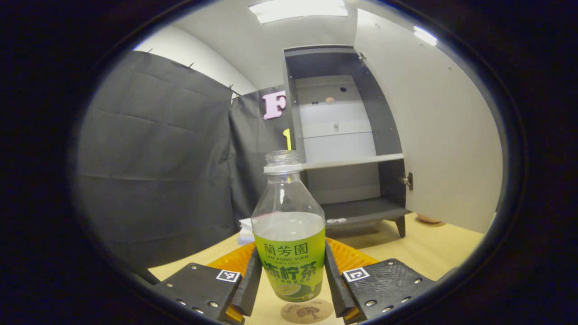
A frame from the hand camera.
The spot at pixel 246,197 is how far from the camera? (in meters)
roughly 1.073 meters

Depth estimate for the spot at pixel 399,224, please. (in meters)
roughly 0.354 meters

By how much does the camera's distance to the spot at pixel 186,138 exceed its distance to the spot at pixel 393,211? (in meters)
roughly 0.457 meters

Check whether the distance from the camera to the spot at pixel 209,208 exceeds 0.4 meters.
yep

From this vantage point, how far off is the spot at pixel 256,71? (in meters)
roughly 2.302 meters

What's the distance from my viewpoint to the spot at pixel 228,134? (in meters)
roughly 1.227 meters

